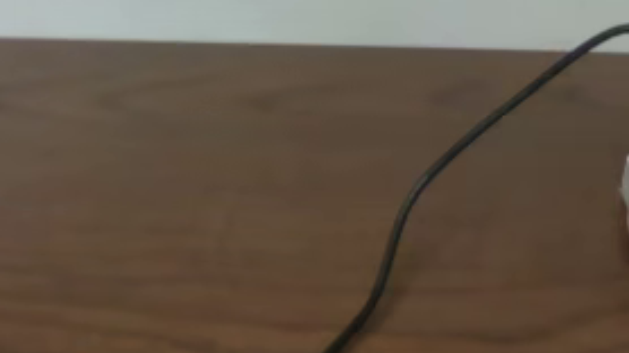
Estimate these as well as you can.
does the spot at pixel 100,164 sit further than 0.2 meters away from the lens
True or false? true
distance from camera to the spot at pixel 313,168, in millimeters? 467
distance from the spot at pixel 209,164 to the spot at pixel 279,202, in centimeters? 6.6
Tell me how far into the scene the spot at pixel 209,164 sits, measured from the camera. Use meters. 0.480
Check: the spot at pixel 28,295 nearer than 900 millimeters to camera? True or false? true
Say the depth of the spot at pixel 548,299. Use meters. 0.349
